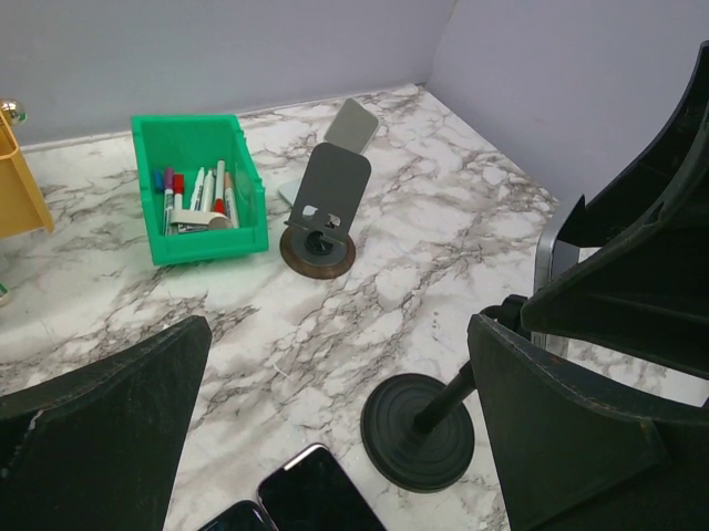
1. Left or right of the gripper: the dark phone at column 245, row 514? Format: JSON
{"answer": "left"}
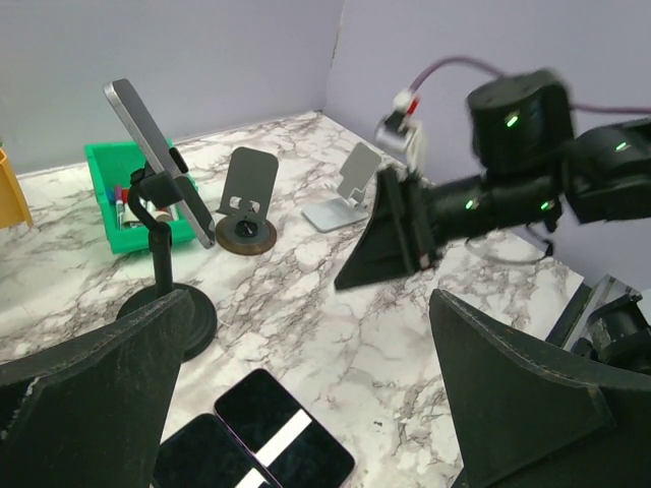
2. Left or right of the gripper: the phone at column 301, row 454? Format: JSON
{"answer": "left"}
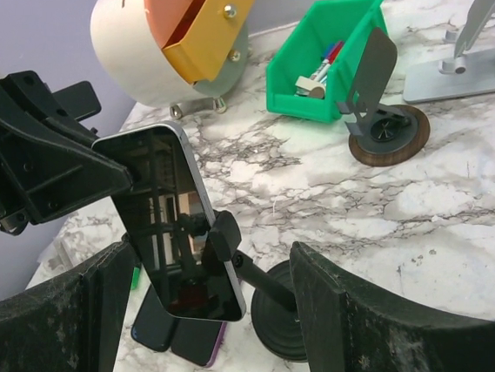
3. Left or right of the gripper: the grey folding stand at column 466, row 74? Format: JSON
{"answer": "right"}
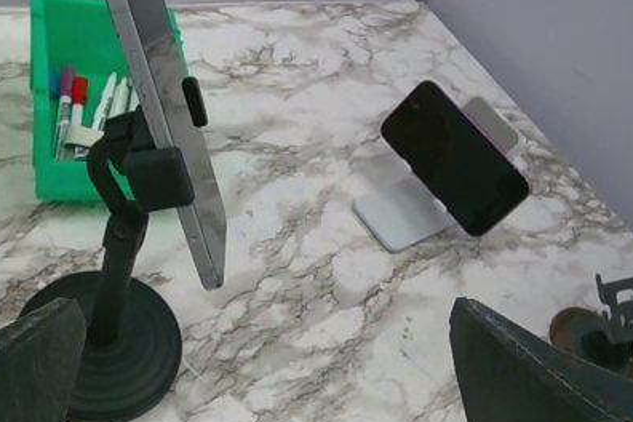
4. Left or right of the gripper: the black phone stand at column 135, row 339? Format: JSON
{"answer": "left"}
